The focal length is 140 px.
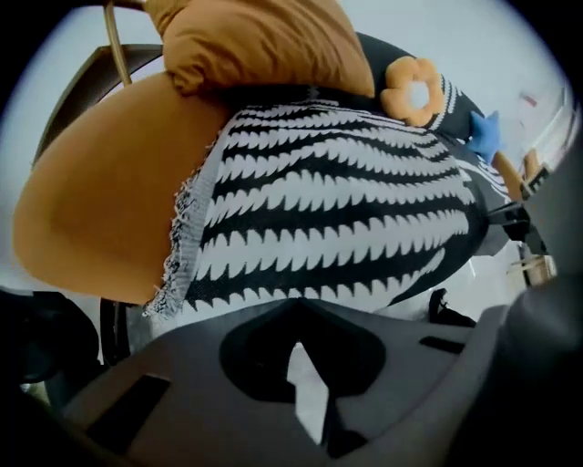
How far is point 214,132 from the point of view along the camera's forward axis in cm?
19.2

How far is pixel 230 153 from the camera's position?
0.187 meters

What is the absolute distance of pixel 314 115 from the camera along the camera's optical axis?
222 mm

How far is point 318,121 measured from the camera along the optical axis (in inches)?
8.33

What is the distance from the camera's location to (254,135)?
204mm

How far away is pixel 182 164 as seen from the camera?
13.6 centimetres

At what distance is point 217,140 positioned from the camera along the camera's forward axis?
7.85 inches

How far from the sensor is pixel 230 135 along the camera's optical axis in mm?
207

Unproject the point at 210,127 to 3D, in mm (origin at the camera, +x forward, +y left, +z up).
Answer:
(178, 141, 180)

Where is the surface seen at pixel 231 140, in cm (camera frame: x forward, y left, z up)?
(19.9, 10.7, 16.1)

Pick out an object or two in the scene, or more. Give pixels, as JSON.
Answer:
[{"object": "orange cushion", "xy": [265, 46]}]
